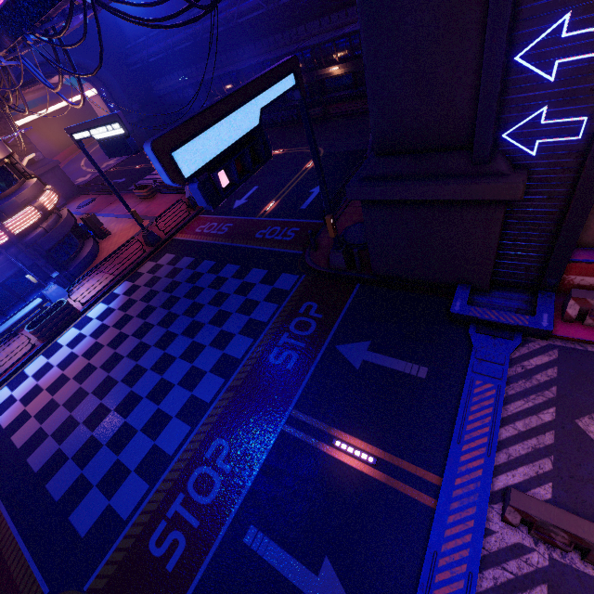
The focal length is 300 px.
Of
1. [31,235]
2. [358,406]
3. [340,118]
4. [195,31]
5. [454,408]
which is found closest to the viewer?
[454,408]

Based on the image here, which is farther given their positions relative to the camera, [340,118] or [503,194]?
[340,118]

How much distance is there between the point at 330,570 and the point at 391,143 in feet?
34.0

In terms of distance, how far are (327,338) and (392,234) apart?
415 centimetres

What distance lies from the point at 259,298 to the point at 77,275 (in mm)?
14486

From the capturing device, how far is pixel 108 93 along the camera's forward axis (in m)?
39.9

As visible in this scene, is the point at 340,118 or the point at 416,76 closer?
the point at 416,76

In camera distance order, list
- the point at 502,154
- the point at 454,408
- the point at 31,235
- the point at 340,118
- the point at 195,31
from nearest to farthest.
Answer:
1. the point at 502,154
2. the point at 454,408
3. the point at 31,235
4. the point at 340,118
5. the point at 195,31

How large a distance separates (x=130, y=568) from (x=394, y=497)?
6767mm

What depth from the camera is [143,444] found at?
31.9 ft

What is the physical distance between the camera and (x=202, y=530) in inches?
295

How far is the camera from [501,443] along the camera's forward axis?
22.7ft

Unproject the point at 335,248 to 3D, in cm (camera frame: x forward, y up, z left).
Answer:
(1216, 200, -158)

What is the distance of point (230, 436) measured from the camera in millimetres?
9008

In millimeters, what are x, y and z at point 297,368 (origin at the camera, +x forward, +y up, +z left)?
(9969, -2414, -16)

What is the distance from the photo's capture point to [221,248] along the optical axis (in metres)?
17.1

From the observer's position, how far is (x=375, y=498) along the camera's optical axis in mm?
6898

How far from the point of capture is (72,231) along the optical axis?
2114 cm

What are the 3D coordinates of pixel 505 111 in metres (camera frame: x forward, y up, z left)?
(6.49, 4.05, -4.55)

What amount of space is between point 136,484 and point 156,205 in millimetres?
22050

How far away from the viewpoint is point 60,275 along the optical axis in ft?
61.0

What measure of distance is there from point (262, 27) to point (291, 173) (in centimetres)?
1993

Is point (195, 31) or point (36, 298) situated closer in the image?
point (36, 298)
